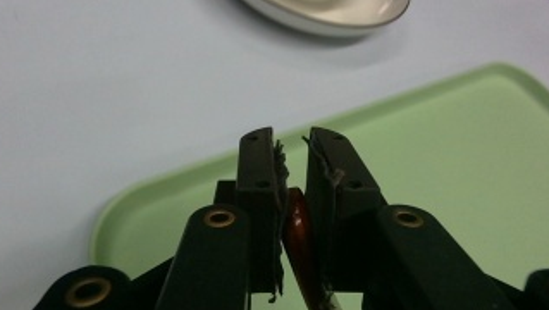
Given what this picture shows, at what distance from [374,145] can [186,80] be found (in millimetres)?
132

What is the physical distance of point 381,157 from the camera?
250 mm

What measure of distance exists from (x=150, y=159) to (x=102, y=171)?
0.084ft

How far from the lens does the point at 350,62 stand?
302mm

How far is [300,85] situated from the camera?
0.892 feet

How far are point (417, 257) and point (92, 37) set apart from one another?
0.250 meters

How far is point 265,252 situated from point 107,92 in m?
0.182

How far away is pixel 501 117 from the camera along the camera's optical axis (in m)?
0.314

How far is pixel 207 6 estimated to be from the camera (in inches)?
11.54

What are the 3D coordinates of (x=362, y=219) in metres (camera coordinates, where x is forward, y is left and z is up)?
(0.078, -0.018, -0.013)

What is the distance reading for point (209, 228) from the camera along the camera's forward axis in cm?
6.9

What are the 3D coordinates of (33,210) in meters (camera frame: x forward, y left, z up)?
(0.172, 0.115, -0.027)

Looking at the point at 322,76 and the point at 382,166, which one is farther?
the point at 322,76

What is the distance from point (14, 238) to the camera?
0.535 ft

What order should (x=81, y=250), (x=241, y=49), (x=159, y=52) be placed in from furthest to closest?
(x=241, y=49), (x=159, y=52), (x=81, y=250)

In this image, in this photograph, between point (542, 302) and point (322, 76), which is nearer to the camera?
point (542, 302)

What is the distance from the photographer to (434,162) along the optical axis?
262mm

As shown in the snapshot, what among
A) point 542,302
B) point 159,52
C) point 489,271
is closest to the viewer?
point 542,302

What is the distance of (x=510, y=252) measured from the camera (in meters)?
0.238

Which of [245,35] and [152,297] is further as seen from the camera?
[245,35]

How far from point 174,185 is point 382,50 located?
223 millimetres

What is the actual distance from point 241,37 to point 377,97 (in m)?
0.114

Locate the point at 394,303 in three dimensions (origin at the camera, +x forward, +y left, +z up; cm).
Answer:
(6.7, -2.1, -2.6)
